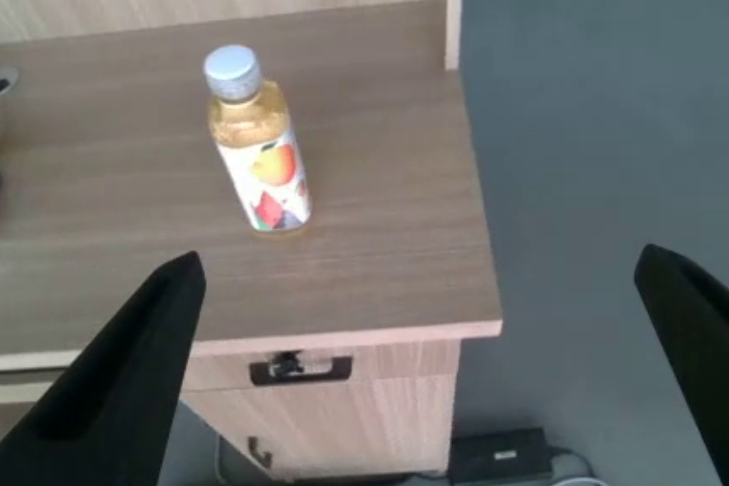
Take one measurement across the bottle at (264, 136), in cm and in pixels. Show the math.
Real size ~ 5.9 cm
Edges: (219, 149), (292, 129)
Apparent size = sqrt((292 - 219)**2 + (149 - 129)**2) = 76 px
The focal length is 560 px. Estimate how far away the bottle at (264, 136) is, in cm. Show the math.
Distance from the camera = focal length * real size / apparent size = 560 * 5.9 / 76 = 43.5 cm
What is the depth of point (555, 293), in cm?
129.4
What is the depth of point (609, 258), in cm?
133.2
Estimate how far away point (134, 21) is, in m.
0.722
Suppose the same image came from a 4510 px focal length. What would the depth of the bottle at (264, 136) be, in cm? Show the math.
Distance from the camera = focal length * real size / apparent size = 4510 * 5.9 / 76 = 350.1 cm
